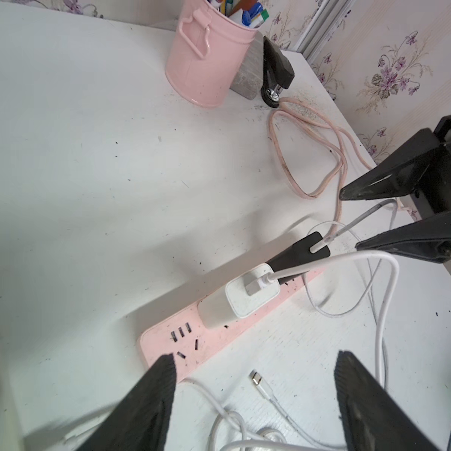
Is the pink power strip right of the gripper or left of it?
From what I can see, left.
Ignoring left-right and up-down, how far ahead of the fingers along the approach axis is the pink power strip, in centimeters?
Around 7.9 centimetres forward.
